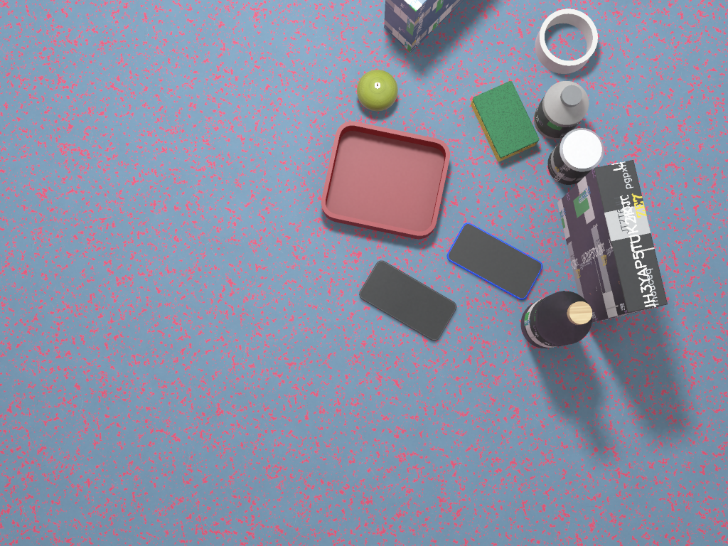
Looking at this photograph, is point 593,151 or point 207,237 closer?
point 593,151

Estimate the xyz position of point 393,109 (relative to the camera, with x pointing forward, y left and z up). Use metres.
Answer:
(1.816, -0.047, 0.262)

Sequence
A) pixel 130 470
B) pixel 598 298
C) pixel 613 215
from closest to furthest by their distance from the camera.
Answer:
pixel 613 215, pixel 598 298, pixel 130 470

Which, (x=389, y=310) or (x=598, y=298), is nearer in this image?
(x=598, y=298)

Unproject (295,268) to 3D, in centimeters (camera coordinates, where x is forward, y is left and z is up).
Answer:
(179.1, 10.8, 0.7)

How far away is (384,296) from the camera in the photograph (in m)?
1.778

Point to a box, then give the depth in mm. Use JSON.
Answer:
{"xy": [611, 243], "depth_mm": 1500}

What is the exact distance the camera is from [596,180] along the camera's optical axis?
1.508 metres

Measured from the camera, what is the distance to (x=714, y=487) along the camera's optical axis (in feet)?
5.765

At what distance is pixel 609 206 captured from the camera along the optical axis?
4.934 ft

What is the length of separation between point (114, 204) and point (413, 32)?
0.543m

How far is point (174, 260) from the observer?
1.793m

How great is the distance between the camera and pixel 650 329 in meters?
1.781

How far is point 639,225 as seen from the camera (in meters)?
1.502

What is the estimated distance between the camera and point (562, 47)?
1825 millimetres

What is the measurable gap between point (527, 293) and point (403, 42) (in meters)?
0.445

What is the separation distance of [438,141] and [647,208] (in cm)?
35.1

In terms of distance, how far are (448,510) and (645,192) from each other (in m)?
0.589
